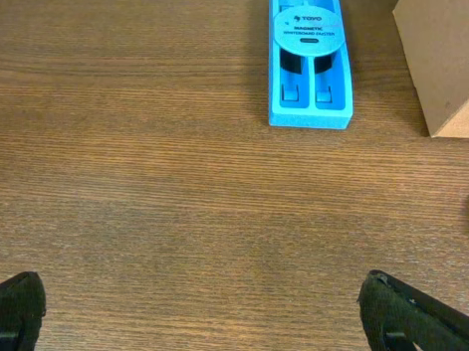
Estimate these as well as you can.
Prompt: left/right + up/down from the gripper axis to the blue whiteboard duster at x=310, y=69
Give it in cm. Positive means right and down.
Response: [7.2, -3.9]

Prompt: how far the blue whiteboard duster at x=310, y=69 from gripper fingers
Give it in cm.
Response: 18.0

